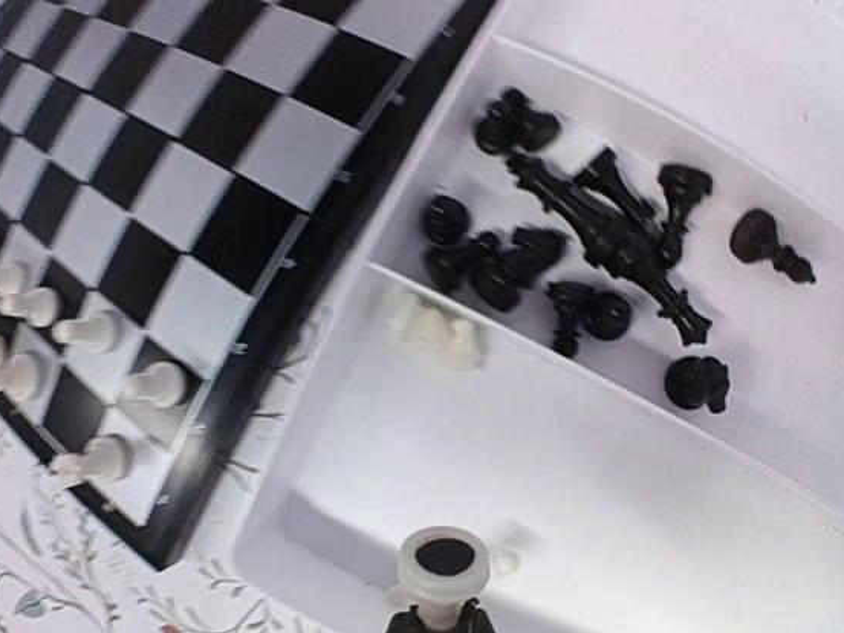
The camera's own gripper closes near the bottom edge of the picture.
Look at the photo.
**Distance, please: fingertips to the tray located at x=630, y=520.
[A] 97 millimeters
[B] 142 millimeters**
[A]

